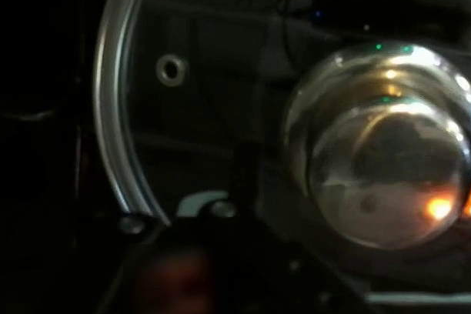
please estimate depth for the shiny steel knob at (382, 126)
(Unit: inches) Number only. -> 6.0
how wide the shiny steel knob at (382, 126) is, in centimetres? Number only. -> 5.8
